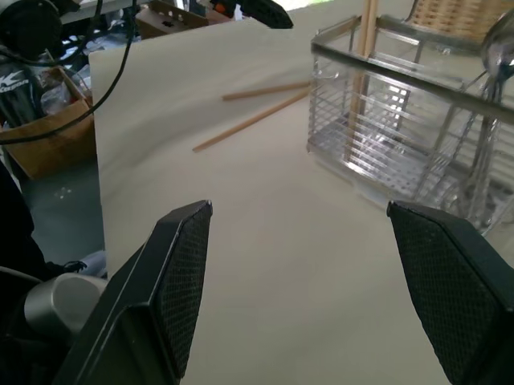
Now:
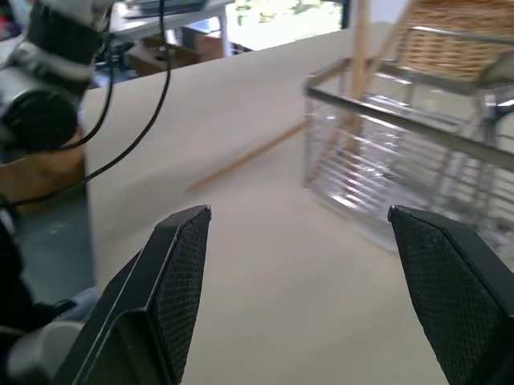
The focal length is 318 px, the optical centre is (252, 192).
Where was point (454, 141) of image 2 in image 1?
[459, 99]
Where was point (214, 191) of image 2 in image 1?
[219, 151]
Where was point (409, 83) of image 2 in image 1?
[418, 42]
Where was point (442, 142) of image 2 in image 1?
[448, 100]
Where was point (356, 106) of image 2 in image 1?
[364, 64]
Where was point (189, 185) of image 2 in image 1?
[195, 145]
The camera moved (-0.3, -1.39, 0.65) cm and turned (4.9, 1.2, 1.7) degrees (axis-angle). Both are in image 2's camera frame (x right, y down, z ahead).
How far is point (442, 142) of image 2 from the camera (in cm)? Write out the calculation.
In image 1: (448, 100)
Lens distortion: small
With the camera's turn undone = (448, 100) rotated by (-4.9, -1.2, -1.7) degrees = (433, 124)
Parallax in y = 124 - 142 = -18 px
Pixels from centre = 124 - 192 = -68 px
Depth = (focal length * move down - pixels from centre * move ahead) / parallax = (318 * (-1.39) - (-68) * 0.65) / (-18) = (-442.02 - (-44.2)) / (-18) = -397.82 / (-18) = 22.1 cm
